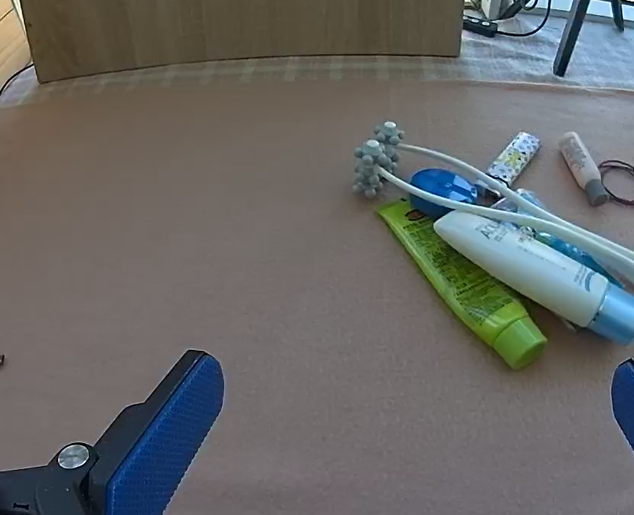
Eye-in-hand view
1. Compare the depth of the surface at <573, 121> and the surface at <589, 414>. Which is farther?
The surface at <573, 121>
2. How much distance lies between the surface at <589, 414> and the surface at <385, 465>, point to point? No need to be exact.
Around 125 millimeters
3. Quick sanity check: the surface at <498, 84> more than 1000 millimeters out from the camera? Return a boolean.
False
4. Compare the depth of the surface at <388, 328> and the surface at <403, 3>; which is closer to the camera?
The surface at <388, 328>
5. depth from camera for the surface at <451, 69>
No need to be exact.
Around 450 millimeters
